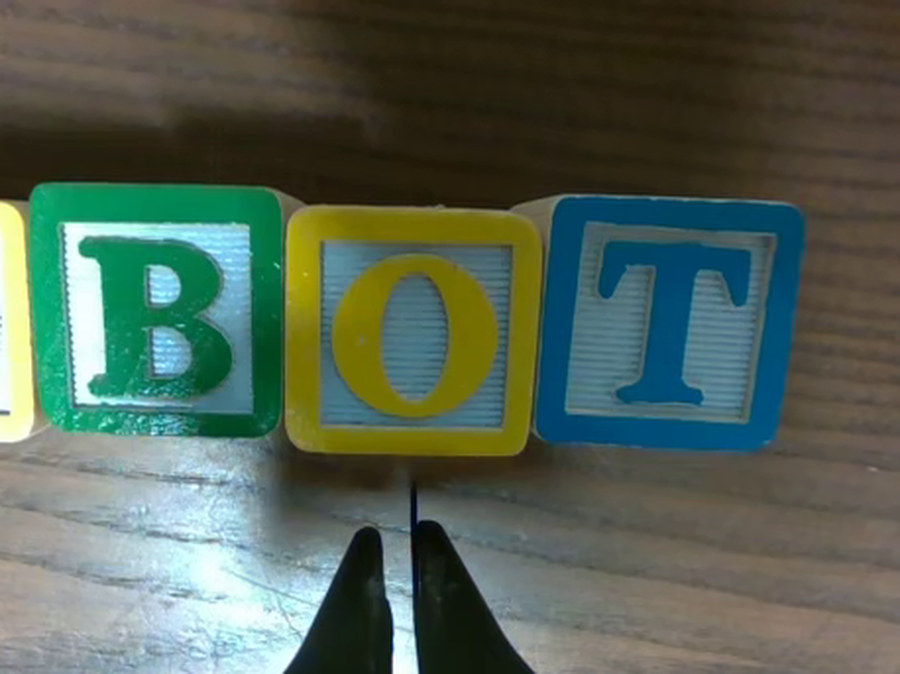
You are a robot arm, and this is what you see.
breadth of the cube at x=673, y=276:
1.1 inches
estimated 3D distance, the block at x=411, y=278 to the cube at x=673, y=276:
1.2 inches
the block at x=411, y=278 real width:
1.1 inches
the block at x=411, y=278 distance from lens:
2.9 inches
